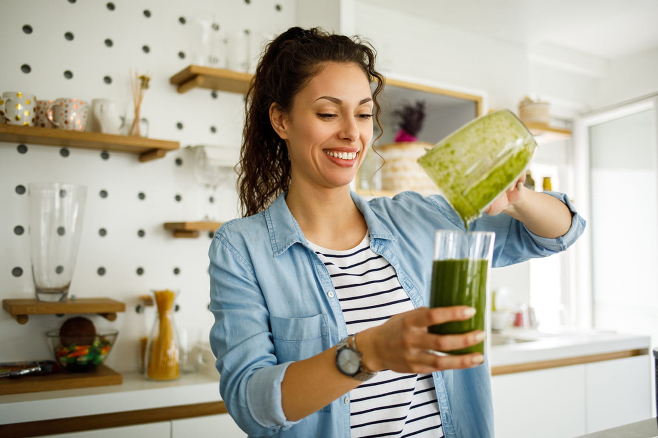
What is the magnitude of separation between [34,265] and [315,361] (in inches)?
54.4

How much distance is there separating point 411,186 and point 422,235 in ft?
3.84

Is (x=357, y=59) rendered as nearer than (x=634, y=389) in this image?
Yes

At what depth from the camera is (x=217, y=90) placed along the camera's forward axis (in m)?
2.24

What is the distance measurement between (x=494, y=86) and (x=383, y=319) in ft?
8.51

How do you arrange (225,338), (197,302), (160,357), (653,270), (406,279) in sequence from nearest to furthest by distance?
1. (225,338)
2. (406,279)
3. (160,357)
4. (197,302)
5. (653,270)

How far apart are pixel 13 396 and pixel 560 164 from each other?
375 centimetres

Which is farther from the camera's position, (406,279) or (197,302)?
(197,302)

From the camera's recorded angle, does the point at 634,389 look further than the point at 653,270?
No

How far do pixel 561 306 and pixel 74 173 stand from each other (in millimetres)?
3525

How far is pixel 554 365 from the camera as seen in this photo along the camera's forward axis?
2652 millimetres

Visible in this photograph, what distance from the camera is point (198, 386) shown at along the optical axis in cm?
181

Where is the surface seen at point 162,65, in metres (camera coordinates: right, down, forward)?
(-0.67, -0.62, 2.16)

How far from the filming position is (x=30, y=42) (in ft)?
6.33

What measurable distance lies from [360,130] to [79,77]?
1393 millimetres

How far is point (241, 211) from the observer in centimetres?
142

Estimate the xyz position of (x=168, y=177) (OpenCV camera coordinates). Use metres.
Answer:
(-0.65, -0.17, 2.15)

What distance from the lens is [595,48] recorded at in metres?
3.68

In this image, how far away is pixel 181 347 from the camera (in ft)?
6.57

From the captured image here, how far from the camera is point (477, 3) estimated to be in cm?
274

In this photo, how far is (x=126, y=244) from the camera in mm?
2064

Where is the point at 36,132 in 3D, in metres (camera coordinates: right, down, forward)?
(-0.96, -0.28, 1.75)

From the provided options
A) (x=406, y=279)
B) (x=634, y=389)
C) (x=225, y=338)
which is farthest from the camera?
(x=634, y=389)
